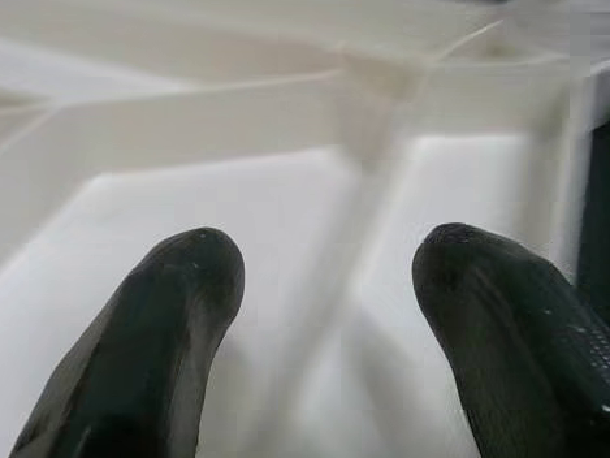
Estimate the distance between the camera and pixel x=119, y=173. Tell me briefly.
Estimated at 186 mm.
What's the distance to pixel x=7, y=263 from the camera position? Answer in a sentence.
Its depth is about 156 mm.
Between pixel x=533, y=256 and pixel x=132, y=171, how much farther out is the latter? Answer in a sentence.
The gap is 111 mm.
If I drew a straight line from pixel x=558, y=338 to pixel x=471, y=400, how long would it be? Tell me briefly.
~17 mm
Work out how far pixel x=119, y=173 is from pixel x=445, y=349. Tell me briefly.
approx 139 mm
